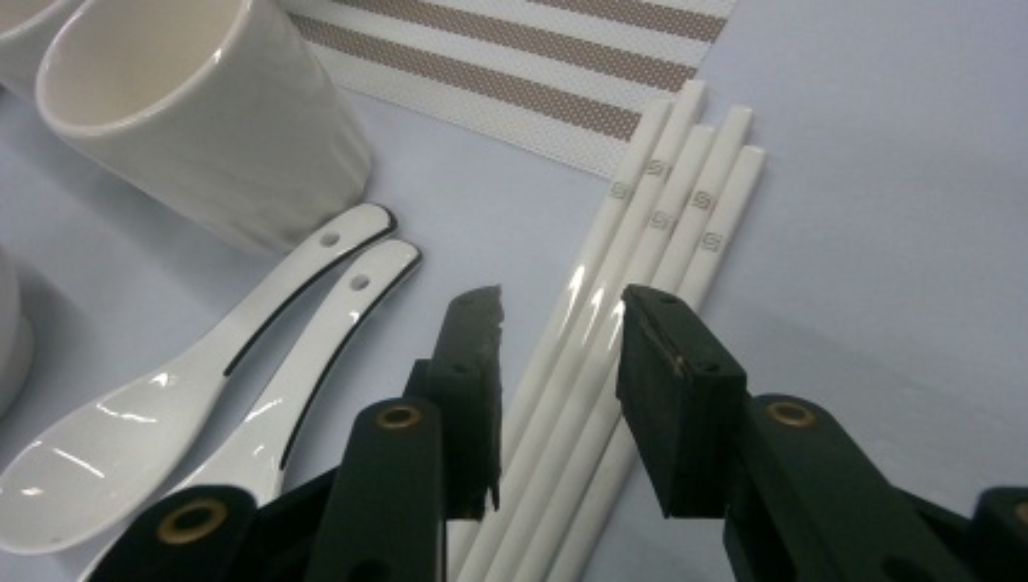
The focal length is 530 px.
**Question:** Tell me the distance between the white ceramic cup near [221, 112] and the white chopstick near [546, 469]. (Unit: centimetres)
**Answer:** Approximately 11.7 centimeters

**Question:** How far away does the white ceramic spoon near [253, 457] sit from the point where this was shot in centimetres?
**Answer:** Approximately 13.9 centimeters

